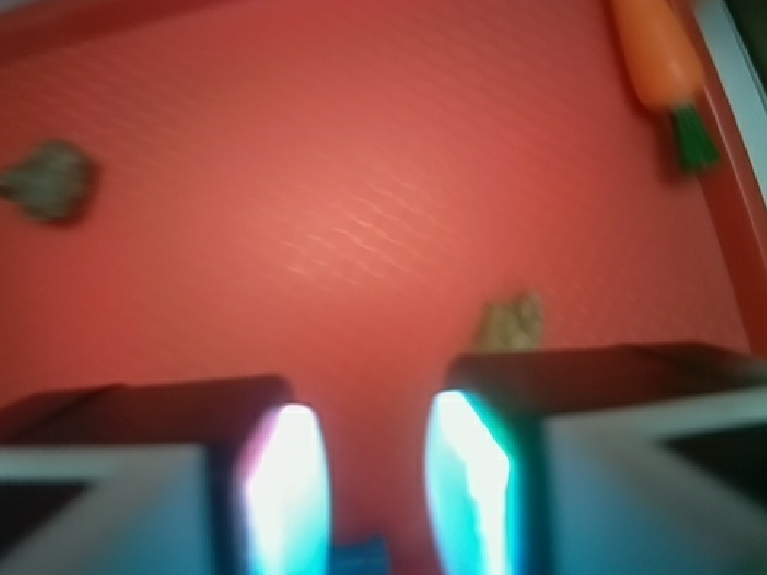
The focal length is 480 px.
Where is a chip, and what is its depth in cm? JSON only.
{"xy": [514, 320], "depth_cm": 21.2}
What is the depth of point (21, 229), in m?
0.207
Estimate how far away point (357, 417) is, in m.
0.205
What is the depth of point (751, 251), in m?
0.210
